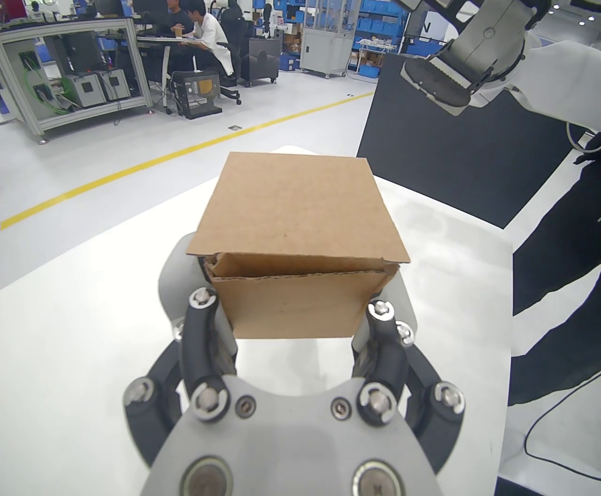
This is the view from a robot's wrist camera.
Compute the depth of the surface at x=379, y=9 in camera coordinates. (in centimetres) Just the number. 494.5
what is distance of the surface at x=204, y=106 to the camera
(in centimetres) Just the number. 268.8
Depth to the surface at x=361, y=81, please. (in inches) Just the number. 213.9
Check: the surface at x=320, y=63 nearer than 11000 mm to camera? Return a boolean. True
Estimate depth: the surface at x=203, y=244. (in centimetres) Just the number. 8.5
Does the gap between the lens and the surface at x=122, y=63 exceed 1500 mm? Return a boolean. True
